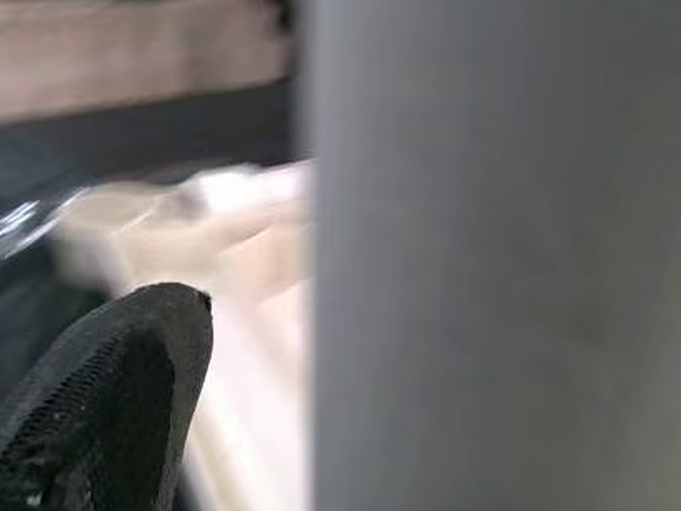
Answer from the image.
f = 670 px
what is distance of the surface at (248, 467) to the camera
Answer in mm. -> 242 mm
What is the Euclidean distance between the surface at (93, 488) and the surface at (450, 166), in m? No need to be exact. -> 0.05 m
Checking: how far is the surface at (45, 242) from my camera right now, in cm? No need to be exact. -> 44 cm
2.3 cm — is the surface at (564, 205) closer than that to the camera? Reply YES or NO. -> NO
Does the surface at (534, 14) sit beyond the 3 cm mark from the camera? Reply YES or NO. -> YES
